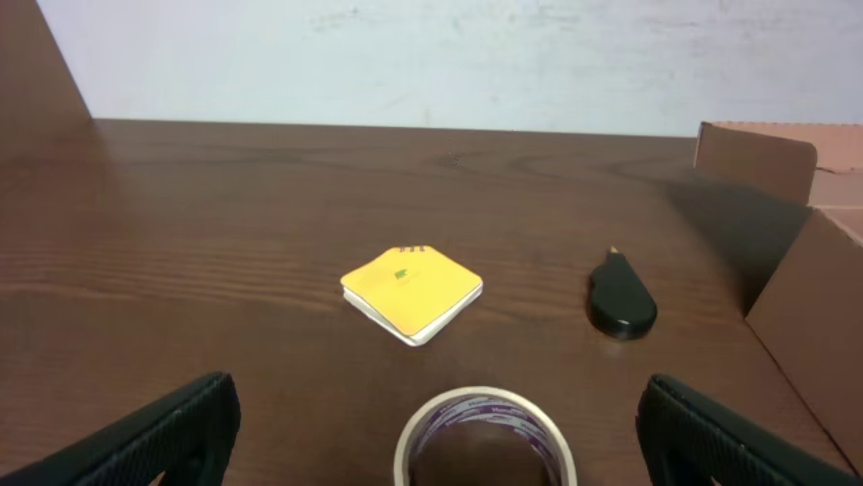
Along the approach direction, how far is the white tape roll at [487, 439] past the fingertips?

10.7 cm

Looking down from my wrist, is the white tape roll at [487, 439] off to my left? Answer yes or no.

no

